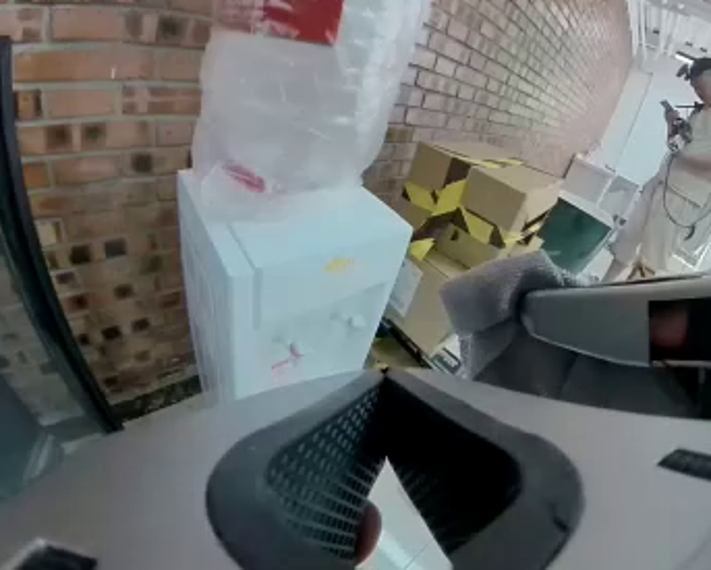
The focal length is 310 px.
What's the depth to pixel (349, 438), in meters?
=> about 0.093 meters
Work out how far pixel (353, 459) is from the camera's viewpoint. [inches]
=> about 3.8 inches
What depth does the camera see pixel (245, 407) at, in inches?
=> about 3.4 inches
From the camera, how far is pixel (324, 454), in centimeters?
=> about 8.4 centimeters
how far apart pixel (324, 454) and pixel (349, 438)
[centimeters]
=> about 1.1 centimeters
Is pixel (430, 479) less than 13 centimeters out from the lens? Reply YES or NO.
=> YES
